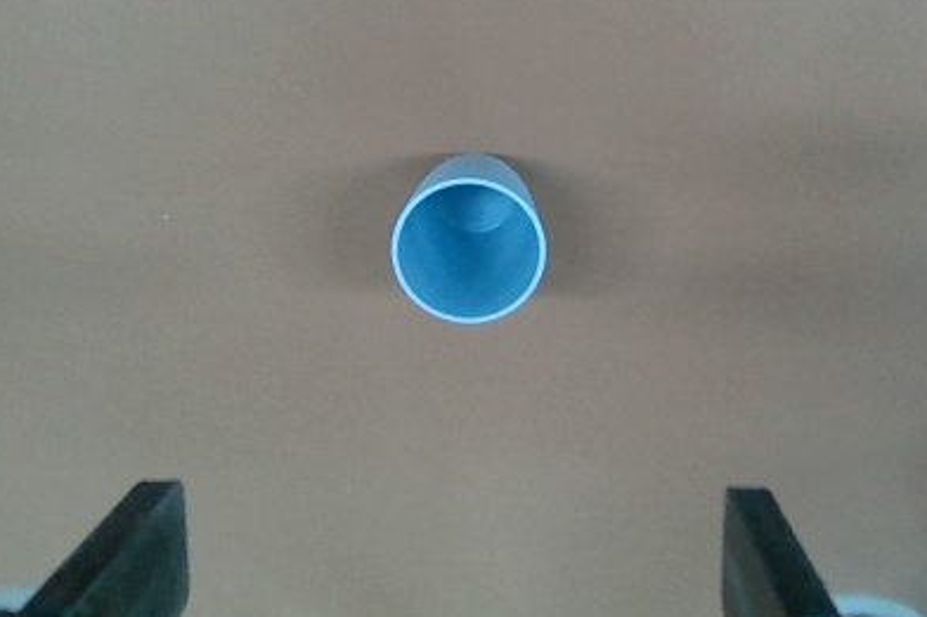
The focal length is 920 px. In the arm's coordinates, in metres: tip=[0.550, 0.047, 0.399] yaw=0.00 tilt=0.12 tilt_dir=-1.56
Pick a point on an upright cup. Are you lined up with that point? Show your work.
Upright cup: pixel (469, 239)
Spot straight below the gripper: (497, 117)
Gap right in the picture ≈ -0.019 m
Gap up in the picture ≈ -0.073 m
Picture right, in the arm's axes = (cos(yaw), sin(yaw)) = (cos(0.00), sin(0.00)) = (1.000, 0.000)
Picture up, in the arm's axes = (-sin(yaw), cos(yaw)) = (0.000, 1.000)
Move = gap right × picture right + gap up × picture up = -0.019 × (1.000, 0.000) + (-0.073) × (0.000, 1.000) = (-0.019, -0.073) m
Target = tip + move = (0.550, 0.047) + (-0.019, -0.073) = (0.531, -0.026) m
Length of the move = √((-0.019)² + (-0.073)²) = 0.075 m
Lined up (within 0.02 m)? 0.075 ≥ 0.02, so no
